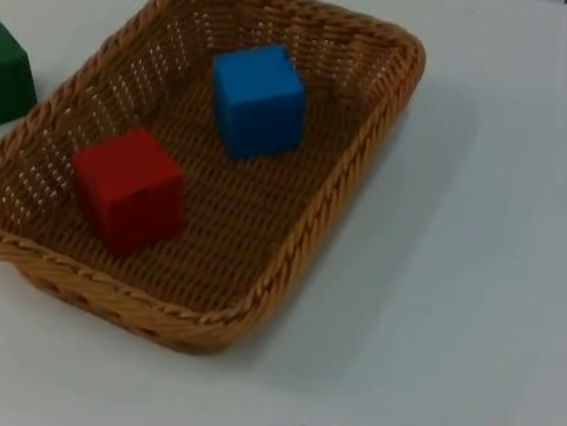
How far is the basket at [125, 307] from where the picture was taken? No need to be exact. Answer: 42 centimeters.
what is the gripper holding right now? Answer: nothing that can be seen
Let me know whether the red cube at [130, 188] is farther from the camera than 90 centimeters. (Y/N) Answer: N
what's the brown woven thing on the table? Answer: it's a wicker basket.
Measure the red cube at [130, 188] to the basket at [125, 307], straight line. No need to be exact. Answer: approx 8 centimeters
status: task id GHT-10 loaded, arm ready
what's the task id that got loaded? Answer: the task id is GHT-10.
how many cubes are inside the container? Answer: there are two cubes inside it.
